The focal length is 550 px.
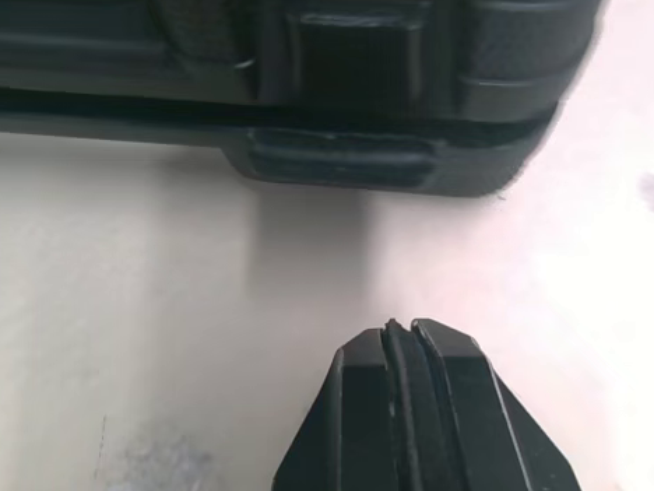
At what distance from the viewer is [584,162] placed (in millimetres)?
119

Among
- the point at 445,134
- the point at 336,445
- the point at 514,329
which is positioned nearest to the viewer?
the point at 336,445

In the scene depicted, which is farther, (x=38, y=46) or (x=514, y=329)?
(x=514, y=329)

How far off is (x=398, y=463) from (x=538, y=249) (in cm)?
7.0

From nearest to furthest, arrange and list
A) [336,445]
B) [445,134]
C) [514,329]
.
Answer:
[336,445]
[445,134]
[514,329]

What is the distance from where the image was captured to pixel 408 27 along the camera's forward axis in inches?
2.62

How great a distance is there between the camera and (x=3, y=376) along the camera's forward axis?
11.5cm

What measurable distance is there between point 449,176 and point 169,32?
48 millimetres

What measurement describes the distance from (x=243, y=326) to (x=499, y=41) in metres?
0.073

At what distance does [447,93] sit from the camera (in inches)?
2.90

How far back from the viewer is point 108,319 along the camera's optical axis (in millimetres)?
116

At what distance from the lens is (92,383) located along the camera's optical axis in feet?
0.370

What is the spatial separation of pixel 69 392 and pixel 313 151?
2.78 inches

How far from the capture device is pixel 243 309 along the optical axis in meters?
0.114

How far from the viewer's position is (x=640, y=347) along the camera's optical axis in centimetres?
10.5

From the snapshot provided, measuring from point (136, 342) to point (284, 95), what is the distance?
0.209ft

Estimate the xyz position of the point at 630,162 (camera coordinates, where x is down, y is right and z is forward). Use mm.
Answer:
(-18, 68, 118)

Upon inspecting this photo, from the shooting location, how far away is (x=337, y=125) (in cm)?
8.8

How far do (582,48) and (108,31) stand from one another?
0.201 feet

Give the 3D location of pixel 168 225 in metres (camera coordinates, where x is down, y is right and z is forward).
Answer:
(-0.004, -0.034, 0.120)

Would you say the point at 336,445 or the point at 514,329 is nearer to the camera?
the point at 336,445

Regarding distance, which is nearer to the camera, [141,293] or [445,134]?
[445,134]

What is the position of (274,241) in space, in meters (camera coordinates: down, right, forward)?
(-0.001, -0.011, 0.118)
